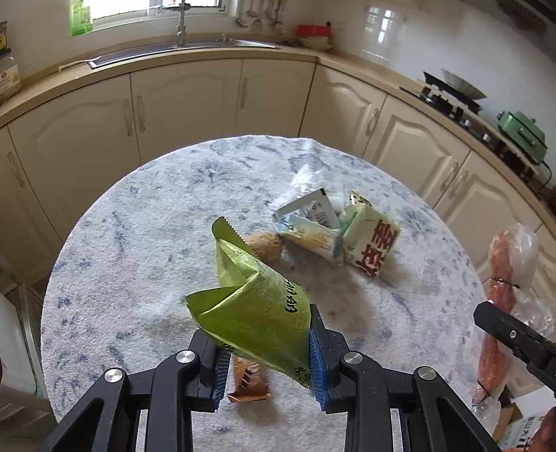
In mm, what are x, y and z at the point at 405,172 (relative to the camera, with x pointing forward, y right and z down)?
(945, 541, -235)

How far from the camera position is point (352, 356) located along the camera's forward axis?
0.076m

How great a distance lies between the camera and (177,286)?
0.210 meters

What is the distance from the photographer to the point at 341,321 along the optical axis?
8.51 inches

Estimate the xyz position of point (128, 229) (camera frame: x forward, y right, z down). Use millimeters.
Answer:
(243, -167, 1)

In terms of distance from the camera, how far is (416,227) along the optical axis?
0.336m

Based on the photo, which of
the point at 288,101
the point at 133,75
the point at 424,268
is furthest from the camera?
the point at 288,101

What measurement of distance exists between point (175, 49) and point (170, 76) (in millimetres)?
169

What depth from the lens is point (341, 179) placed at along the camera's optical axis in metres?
0.375

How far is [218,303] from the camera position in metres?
0.083

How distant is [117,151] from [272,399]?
87.3cm

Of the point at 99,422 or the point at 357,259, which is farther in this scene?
the point at 357,259

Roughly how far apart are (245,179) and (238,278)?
0.255m

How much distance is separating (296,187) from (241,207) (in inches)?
2.75

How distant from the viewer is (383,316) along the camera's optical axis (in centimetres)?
22.6

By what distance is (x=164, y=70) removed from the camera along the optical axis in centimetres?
63.8

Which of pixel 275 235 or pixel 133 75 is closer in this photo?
pixel 275 235

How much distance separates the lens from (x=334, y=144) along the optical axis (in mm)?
1184

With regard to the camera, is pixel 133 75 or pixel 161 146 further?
pixel 161 146

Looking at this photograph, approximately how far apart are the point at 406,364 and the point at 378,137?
99.3 centimetres

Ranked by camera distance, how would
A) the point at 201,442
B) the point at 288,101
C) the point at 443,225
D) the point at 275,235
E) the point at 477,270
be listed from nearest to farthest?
the point at 201,442, the point at 275,235, the point at 443,225, the point at 477,270, the point at 288,101

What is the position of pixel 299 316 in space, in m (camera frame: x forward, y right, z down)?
(0.096, 0.009, 0.036)

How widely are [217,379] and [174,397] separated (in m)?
0.020
